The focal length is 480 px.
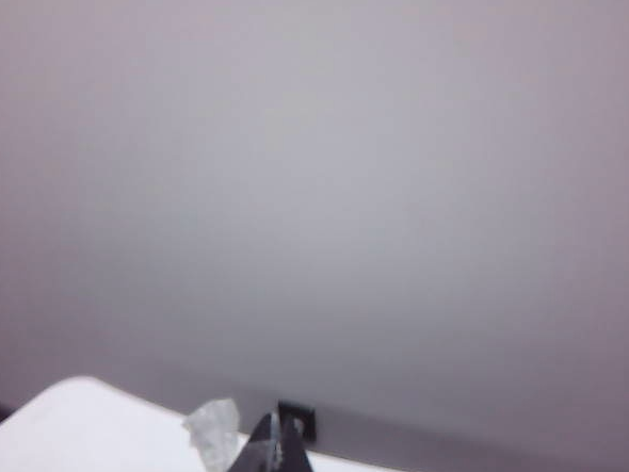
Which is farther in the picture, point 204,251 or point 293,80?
point 204,251

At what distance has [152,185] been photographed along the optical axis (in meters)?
0.971

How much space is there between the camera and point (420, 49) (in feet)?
2.179

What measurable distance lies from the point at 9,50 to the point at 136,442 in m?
0.824

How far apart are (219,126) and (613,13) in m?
0.594

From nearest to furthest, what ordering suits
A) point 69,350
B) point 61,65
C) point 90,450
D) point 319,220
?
point 90,450 < point 319,220 < point 61,65 < point 69,350

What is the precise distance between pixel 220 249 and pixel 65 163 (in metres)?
0.400

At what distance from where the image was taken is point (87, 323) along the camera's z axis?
125.5cm

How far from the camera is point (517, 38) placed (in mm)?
612

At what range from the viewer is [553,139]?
0.640m

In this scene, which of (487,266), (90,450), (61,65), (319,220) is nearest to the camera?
(90,450)

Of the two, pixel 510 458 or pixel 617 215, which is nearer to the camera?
pixel 617 215

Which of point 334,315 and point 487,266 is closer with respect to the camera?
point 487,266

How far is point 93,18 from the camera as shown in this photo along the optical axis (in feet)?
2.834

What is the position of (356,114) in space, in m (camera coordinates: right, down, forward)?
(0.064, -0.185, 0.737)

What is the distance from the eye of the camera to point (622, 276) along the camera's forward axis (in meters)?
0.673

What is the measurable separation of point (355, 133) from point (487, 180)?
20.9 cm

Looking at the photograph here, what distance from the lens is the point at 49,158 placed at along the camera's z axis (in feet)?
3.500

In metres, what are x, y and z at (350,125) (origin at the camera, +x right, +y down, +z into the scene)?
(0.055, -0.171, 0.748)

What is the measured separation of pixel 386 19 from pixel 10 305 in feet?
4.203

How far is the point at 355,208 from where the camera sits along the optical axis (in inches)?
31.55

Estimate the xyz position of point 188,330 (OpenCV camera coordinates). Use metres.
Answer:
(-0.286, 0.215, 1.104)

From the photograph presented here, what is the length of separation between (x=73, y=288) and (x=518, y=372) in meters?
1.032
